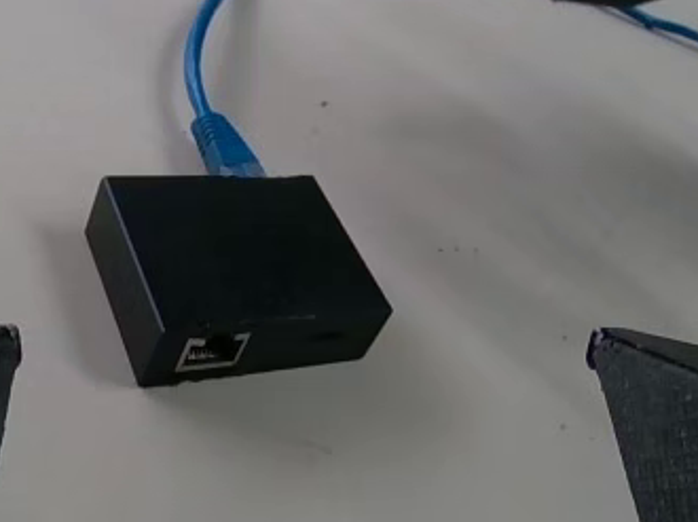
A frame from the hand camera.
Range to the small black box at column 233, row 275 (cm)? 17.3 cm
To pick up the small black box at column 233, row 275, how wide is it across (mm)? 57 mm
